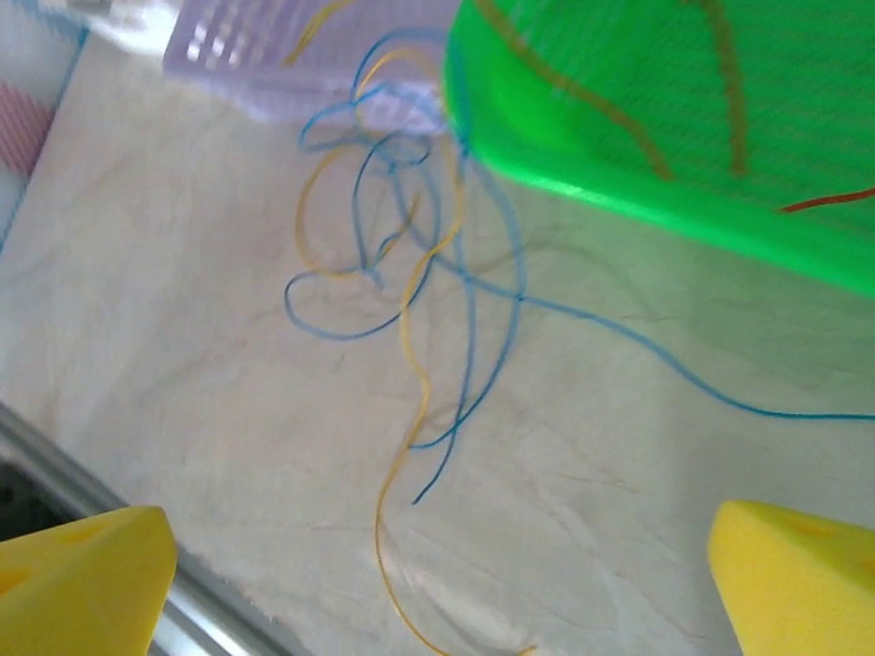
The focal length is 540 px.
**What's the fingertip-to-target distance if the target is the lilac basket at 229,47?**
Roughly 425 mm.

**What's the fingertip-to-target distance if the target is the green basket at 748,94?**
Roughly 271 mm.

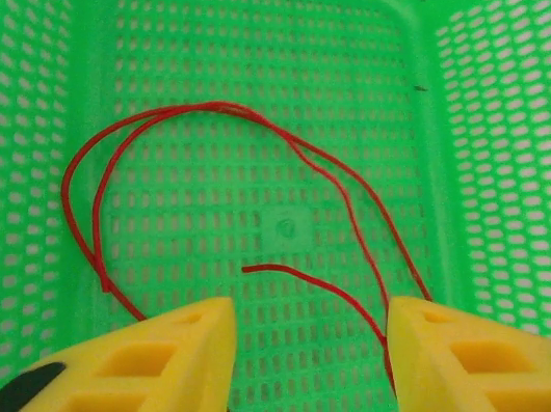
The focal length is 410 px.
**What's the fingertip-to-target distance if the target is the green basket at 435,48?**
Roughly 213 mm.

